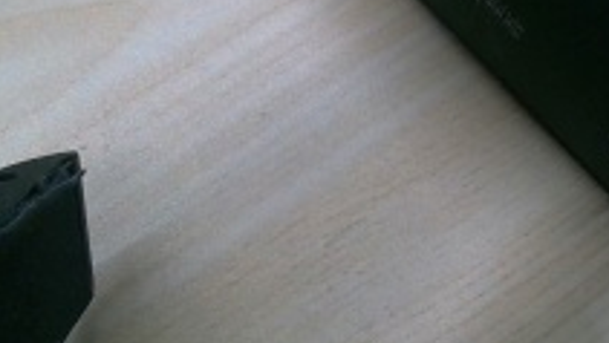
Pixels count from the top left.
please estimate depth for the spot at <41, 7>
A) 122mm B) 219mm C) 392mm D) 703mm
A)

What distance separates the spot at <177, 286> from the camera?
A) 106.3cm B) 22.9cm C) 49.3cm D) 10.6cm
D)

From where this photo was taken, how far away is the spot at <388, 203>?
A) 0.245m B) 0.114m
B)

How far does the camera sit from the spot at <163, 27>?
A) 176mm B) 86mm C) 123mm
C)

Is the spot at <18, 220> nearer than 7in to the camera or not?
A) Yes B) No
A)

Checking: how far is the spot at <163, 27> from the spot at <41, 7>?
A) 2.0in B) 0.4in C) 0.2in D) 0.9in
D)

